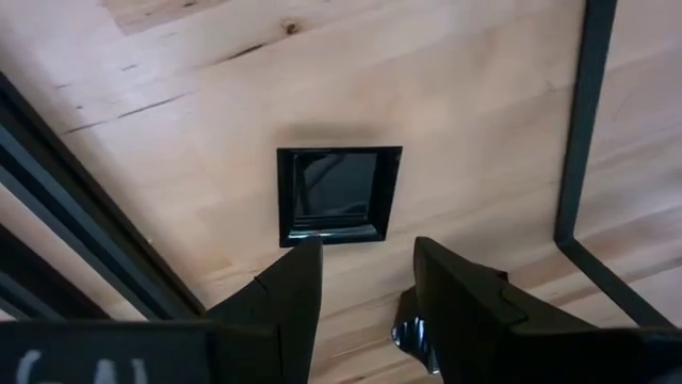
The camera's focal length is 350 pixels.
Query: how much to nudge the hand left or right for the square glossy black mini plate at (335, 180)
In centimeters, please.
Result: Left 1.5 cm.
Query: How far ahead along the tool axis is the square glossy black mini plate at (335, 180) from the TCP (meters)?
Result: Around 0.088 m.
